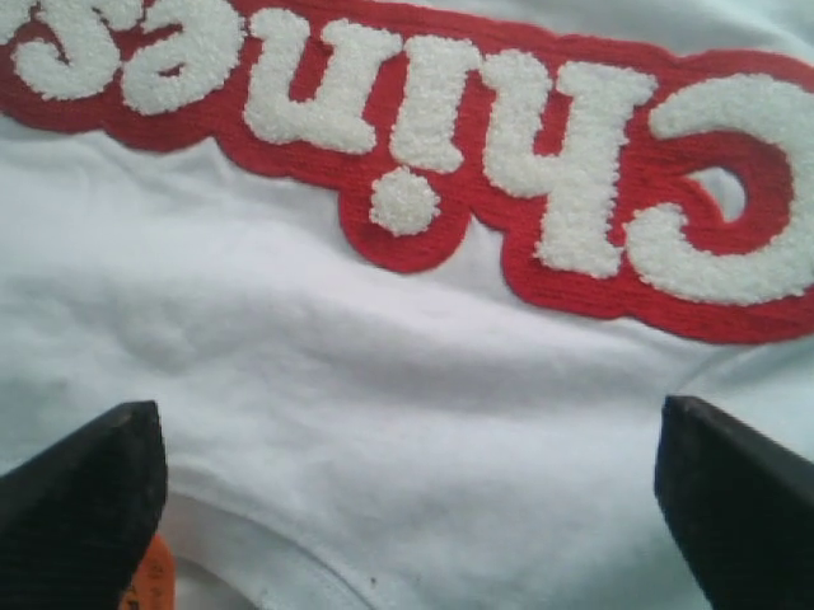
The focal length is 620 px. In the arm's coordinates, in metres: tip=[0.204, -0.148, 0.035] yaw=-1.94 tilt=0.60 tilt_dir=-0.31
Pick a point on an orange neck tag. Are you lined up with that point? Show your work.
Orange neck tag: pixel (151, 577)
Where the gripper would land if lowered vertically: (418, 440)
Offset right in the picture ≈ -0.060 m
Offset up in the picture ≈ -0.030 m
Picture right, in the arm's axes = (cos(yaw), sin(yaw)) = (cos(-1.94), sin(-1.94)) = (-0.361, -0.933)
Picture up, in the arm's axes = (-sin(yaw), cos(yaw)) = (0.933, -0.361)
Move = offset right · picture right + offset up · picture up = -0.060 · (-0.361, -0.933) + (-0.030) · (0.933, -0.361) = (-0.006, 0.067) m
New position = tip + move = (0.204, -0.148) + (-0.006, 0.067) = (0.198, -0.081) m
Length of the move = √((-0.006)² + 0.067²) = 0.067 m
Lined up (within 0.02 m)? 0.067 ≥ 0.02, so no
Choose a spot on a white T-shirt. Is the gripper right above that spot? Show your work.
White T-shirt: pixel (380, 369)
Where the gripper would land if lowered vertically: (418, 440)
Offset right in the picture ≈ -0.009 m
Offset up in the picture ≈ 0.019 m
Picture right, in the arm's axes = (cos(yaw), sin(yaw)) = (cos(-1.94), sin(-1.94)) = (-0.361, -0.933)
Picture up, in the arm's axes = (-sin(yaw), cos(yaw)) = (0.933, -0.361)
Move = offset right · picture right + offset up · picture up = -0.009 · (-0.361, -0.933) + 0.019 · (0.933, -0.361) = (0.021, 0.002) m
New position = tip + move = (0.204, -0.148) + (0.021, 0.002) = (0.225, -0.146) m
Length of the move = √(0.021² + 0.002²) = 0.021 m
Lined up (within 0.02 m)? 0.021 ≥ 0.02, so no
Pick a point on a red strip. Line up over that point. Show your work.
Red strip: pixel (448, 210)
Where the gripper would land if lowered vertically: (418, 440)
Offset right in the picture ≈ 0.009 m
Offset up in the picture ≈ 0.066 m
Picture right, in the arm's axes = (cos(yaw), sin(yaw)) = (cos(-1.94), sin(-1.94)) = (-0.361, -0.933)
Picture up, in the arm's axes = (-sin(yaw), cos(yaw)) = (0.933, -0.361)
Move = offset right · picture right + offset up · picture up = 0.009 · (-0.361, -0.933) + 0.066 · (0.933, -0.361) = (0.058, -0.032) m
New position = tip + move = (0.204, -0.148) + (0.058, -0.032) = (0.262, -0.180) m
Length of the move = √(0.058² + (-0.032)²) = 0.066 m
Lined up before the move (within 0.02 m)? 0.066 ≥ 0.02, so no
